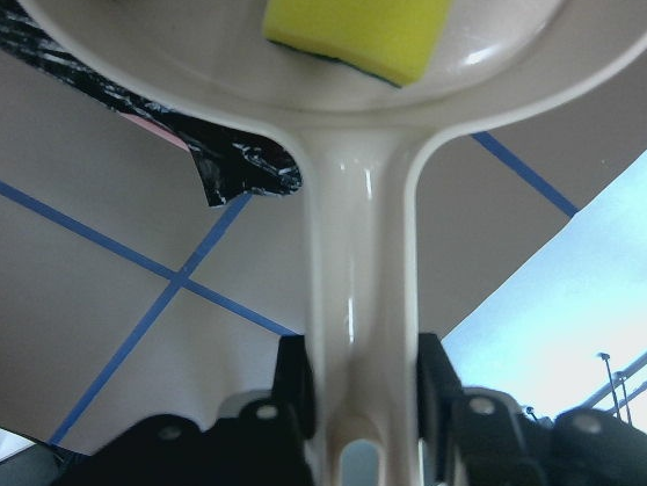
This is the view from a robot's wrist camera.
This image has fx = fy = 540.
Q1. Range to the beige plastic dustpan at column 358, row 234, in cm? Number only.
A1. 15.0

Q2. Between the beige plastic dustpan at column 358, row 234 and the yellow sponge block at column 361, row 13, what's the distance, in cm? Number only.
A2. 7.8

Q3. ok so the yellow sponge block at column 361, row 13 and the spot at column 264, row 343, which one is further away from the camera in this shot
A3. spot at column 264, row 343

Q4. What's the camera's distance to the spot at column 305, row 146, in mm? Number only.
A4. 151

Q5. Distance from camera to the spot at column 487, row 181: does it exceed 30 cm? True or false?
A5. True.

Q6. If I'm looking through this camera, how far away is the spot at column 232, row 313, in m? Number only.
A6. 0.469

